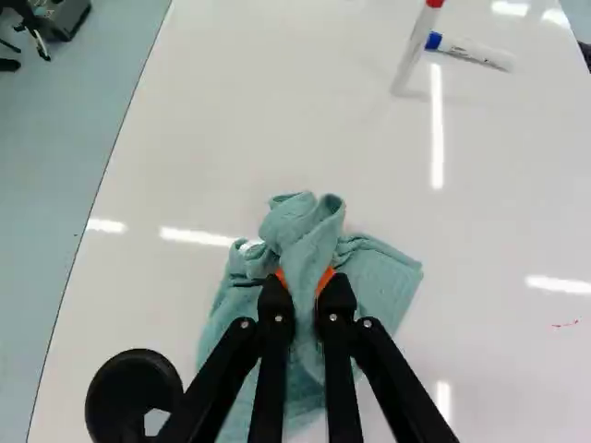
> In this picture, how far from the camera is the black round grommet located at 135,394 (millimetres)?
186
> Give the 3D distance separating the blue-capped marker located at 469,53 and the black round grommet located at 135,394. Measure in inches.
20.5
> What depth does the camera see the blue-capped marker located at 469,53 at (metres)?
0.273
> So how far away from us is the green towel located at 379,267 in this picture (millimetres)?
204
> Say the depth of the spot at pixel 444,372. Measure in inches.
7.5
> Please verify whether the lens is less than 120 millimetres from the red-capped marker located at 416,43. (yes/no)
No.
